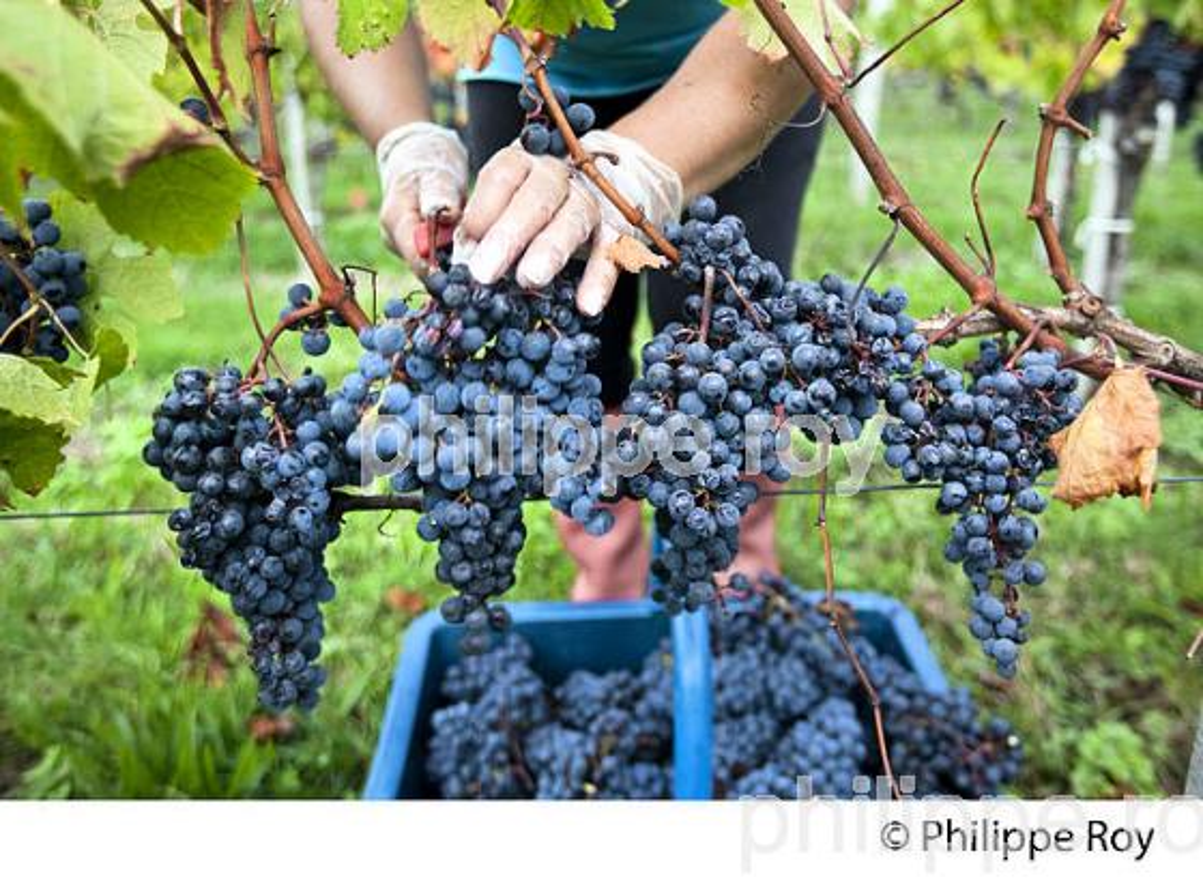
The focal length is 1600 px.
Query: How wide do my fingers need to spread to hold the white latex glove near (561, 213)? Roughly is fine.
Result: 11 centimeters
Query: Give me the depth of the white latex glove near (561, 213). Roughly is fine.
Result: 103 centimeters
